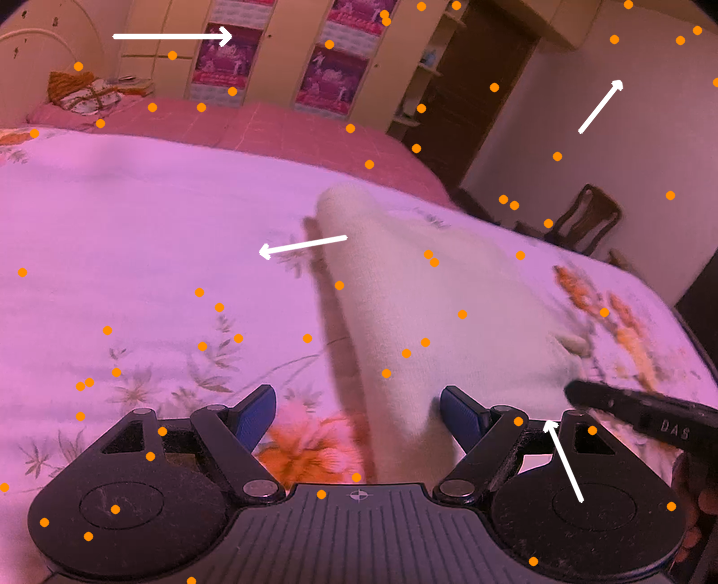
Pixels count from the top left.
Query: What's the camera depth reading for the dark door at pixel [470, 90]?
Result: 252.3 centimetres
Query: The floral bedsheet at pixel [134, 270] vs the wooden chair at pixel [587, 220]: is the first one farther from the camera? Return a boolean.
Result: false
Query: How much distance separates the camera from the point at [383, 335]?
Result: 16.2 centimetres
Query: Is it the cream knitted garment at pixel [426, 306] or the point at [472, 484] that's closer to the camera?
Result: the point at [472, 484]
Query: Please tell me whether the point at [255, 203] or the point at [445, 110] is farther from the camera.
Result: the point at [445, 110]
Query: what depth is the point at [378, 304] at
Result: 17.4 centimetres
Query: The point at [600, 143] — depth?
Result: 185.1 centimetres
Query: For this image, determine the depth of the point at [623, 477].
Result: 5.0 centimetres
